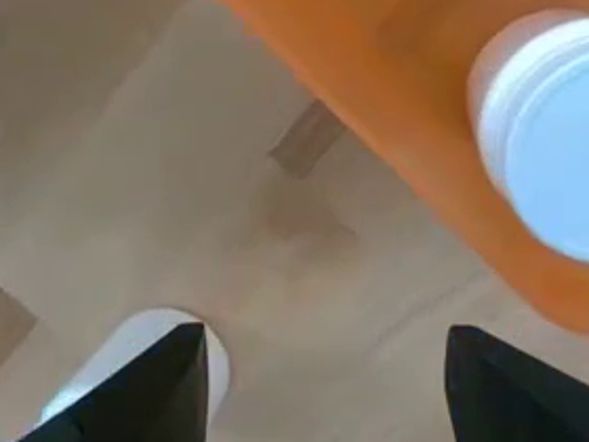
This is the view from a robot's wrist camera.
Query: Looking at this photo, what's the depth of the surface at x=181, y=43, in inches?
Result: Estimated at 7.5 in.
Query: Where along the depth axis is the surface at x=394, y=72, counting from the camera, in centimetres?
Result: The camera is 18.1 cm from the surface at x=394, y=72.
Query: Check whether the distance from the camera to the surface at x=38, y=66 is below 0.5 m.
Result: yep
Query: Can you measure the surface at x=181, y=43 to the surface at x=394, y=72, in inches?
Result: 2.3 in or so.
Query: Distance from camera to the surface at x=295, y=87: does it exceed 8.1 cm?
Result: yep
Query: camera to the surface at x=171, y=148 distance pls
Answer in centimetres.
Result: About 19.9 cm from the camera.
